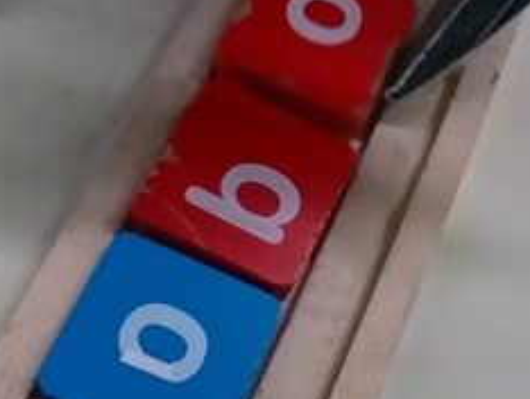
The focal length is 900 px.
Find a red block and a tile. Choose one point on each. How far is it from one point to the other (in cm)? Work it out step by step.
Red block: at (245, 182), depth ≈ 15.4 cm
Tile: at (161, 350), depth ≈ 14.1 cm
Difference across the image ≈ 3.1 cm
Depth difference = 15.4 - 14.1 = 1.3 cm
Distance = √(difference across the image² + depth difference²) = √(3.1² + 1.3²) = 3.4 cm
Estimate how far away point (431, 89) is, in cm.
17.2
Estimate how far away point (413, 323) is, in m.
0.155
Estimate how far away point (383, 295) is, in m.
0.154
